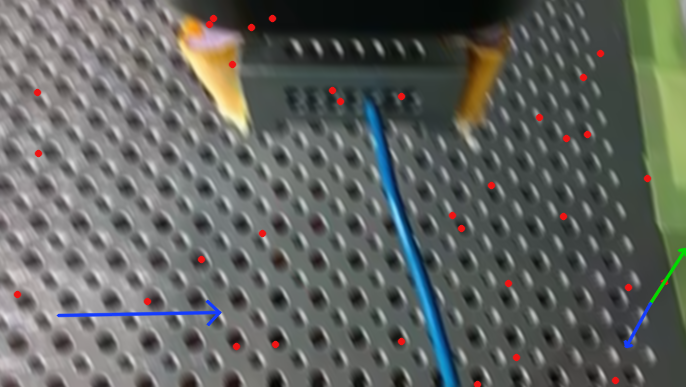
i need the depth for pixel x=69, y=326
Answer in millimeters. around 301 millimeters
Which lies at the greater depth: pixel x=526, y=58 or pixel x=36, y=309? pixel x=526, y=58
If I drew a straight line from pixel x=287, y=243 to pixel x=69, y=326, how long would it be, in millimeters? around 110 millimeters
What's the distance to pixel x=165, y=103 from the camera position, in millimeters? around 352 millimeters
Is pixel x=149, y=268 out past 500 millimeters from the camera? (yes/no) no
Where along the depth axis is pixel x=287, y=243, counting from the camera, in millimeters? around 325 millimeters
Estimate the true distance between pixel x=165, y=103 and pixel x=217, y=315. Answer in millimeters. around 124 millimeters
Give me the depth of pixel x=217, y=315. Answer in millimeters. around 311 millimeters
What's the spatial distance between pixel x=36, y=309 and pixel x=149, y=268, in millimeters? around 54 millimeters
